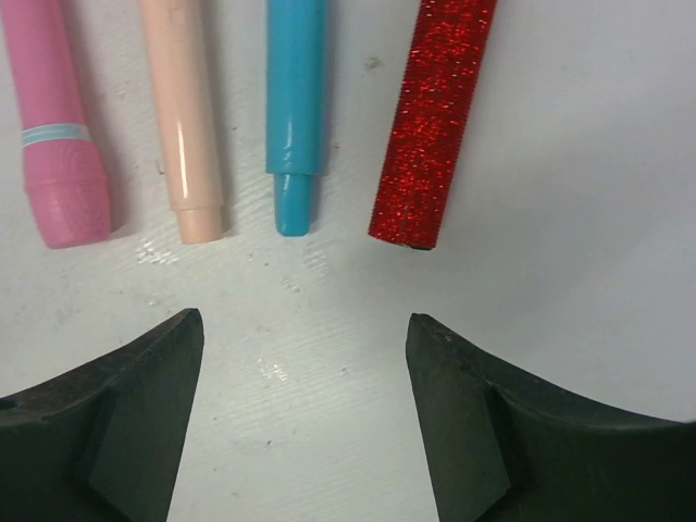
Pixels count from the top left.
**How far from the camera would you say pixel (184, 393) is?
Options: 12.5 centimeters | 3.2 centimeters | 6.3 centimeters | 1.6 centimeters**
12.5 centimeters

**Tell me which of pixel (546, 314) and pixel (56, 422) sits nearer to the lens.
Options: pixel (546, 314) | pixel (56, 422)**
pixel (56, 422)

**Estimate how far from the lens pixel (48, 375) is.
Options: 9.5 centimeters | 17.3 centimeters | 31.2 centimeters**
31.2 centimeters

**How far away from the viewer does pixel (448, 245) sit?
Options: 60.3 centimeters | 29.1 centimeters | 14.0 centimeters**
29.1 centimeters

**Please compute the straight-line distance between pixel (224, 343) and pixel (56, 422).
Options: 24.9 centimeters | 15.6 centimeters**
24.9 centimeters

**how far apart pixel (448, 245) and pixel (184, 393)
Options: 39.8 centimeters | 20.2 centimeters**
20.2 centimeters

